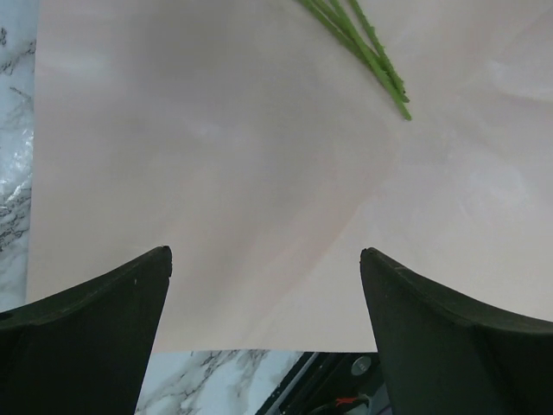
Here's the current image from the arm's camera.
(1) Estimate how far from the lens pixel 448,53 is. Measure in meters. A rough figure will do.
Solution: I'd say 0.30 m.
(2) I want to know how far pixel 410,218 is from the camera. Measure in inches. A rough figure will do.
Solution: About 14 in.
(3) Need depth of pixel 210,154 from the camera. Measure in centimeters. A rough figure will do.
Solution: It's about 25 cm away.
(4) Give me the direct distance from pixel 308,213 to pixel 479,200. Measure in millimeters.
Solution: Looks like 231 mm.
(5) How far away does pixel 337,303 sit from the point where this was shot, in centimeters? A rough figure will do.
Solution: The depth is 37 cm.
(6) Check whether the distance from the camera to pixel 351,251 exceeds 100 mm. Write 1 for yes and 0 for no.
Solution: 1
